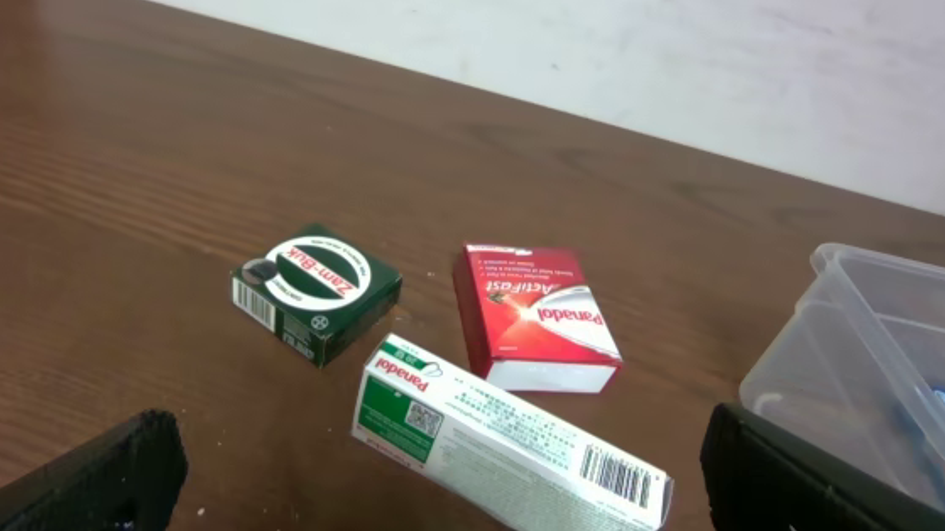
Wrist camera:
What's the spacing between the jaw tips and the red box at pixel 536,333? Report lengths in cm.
around 19.4 cm
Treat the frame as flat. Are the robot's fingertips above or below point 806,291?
below
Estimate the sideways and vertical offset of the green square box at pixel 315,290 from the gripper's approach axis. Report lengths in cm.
left: 5.8 cm; down: 7.3 cm
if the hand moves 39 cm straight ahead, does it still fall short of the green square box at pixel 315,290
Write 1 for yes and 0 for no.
0
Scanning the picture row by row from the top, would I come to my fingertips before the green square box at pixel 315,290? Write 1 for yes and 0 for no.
0
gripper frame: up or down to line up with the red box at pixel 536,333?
down
